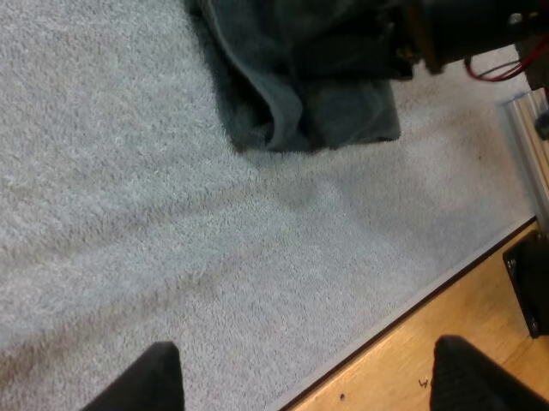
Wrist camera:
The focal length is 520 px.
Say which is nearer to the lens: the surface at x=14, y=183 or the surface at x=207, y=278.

surface at x=14, y=183

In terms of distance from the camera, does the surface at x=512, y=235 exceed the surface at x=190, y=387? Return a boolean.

True

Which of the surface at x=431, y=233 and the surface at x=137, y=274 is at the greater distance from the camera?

surface at x=431, y=233

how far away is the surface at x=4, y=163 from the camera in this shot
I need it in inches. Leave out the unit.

10.0

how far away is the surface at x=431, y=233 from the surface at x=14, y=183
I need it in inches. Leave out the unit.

12.8

